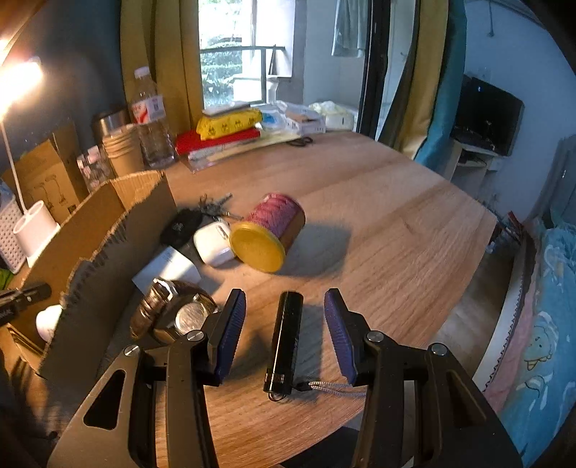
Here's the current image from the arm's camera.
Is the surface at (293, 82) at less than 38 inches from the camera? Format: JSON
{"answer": false}

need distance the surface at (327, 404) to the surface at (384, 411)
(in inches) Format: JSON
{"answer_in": 4.8}

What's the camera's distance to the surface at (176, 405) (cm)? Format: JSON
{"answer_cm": 4.2}

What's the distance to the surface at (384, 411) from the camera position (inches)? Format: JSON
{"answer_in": 1.6}

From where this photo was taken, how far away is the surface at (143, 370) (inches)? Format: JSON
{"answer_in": 2.2}

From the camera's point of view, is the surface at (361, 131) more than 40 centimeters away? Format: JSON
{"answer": true}

